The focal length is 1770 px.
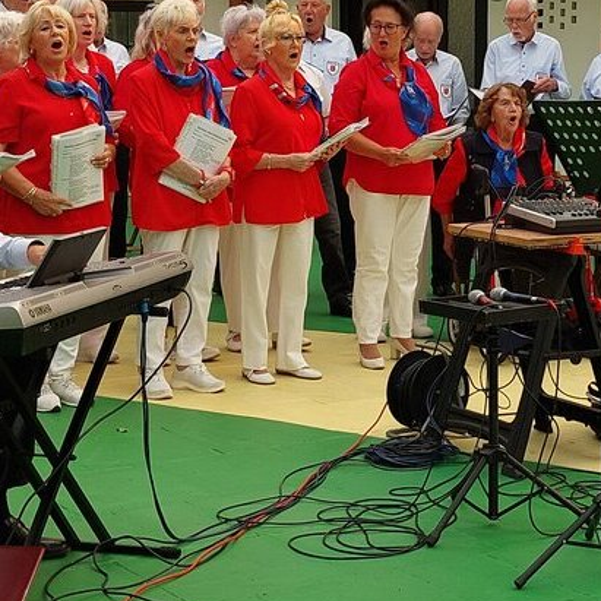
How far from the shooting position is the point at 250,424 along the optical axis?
25.7 feet

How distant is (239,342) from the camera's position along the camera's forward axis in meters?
9.60

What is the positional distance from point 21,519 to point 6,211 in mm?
2031

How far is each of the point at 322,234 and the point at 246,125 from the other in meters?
2.26

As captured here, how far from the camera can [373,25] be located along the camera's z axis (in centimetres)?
877

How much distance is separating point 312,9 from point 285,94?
301 cm

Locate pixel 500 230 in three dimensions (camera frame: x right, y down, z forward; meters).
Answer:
(0.82, -0.29, 7.21)

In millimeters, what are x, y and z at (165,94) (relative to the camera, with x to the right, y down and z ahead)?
(-617, -949, 8159)

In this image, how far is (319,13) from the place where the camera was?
11511 mm

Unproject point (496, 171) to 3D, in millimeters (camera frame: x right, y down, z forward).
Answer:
(992, -651, 8896)

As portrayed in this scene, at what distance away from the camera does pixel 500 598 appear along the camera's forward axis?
5405 mm

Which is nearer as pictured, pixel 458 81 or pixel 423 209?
pixel 423 209

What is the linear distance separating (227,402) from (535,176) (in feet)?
6.41

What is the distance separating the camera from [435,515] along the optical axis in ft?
20.7

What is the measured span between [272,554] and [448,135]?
2.92 m

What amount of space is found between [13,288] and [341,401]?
10.6ft

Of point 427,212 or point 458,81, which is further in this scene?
point 458,81

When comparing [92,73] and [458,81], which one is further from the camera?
[458,81]

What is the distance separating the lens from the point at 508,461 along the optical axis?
237 inches

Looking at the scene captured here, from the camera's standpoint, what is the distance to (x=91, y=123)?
7.86 m

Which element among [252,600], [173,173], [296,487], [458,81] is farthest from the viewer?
[458,81]

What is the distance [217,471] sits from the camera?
702 centimetres

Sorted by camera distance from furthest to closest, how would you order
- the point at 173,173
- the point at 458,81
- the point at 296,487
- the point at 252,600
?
the point at 458,81, the point at 173,173, the point at 296,487, the point at 252,600
